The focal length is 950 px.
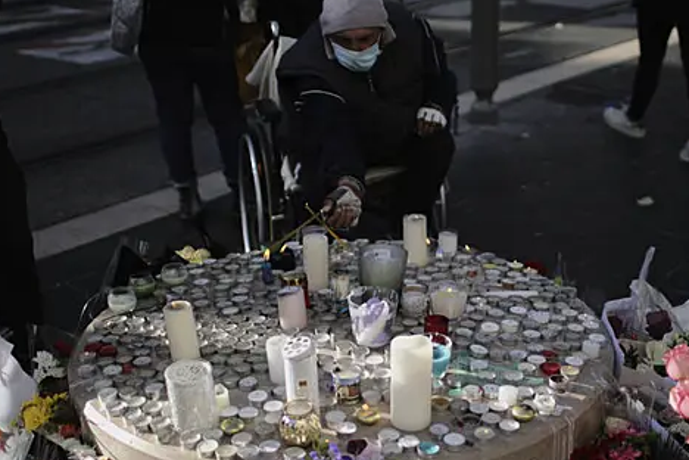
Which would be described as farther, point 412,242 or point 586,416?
point 412,242

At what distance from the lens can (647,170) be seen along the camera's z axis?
19.4 ft

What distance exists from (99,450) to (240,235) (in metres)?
2.84

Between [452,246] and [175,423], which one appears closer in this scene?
[175,423]

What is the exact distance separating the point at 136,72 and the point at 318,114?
18.0ft

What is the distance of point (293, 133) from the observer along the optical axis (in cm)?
364

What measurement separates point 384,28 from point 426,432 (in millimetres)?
1842

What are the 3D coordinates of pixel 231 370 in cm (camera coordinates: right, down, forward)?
(-29, 37, 248)

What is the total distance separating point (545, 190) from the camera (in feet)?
18.6

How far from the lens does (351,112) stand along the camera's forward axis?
3.62 metres

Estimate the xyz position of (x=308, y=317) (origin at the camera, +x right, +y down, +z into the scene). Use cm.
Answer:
(-10, 25, 270)

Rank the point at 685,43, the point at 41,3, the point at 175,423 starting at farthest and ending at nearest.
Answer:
the point at 41,3
the point at 685,43
the point at 175,423

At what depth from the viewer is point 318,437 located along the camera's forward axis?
2.14m

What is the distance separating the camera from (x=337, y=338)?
2.58m

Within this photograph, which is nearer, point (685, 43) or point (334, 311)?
point (334, 311)

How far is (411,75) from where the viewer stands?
370 centimetres

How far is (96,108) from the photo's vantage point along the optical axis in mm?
7647

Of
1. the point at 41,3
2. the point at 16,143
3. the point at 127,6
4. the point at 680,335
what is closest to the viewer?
the point at 680,335

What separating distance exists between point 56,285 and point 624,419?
310 centimetres

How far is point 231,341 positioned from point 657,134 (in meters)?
4.81

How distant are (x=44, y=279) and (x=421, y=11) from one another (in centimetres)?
701

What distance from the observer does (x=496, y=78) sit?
23.0 feet

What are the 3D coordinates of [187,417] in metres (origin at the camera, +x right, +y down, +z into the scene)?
(-0.36, 0.43, 2.21)
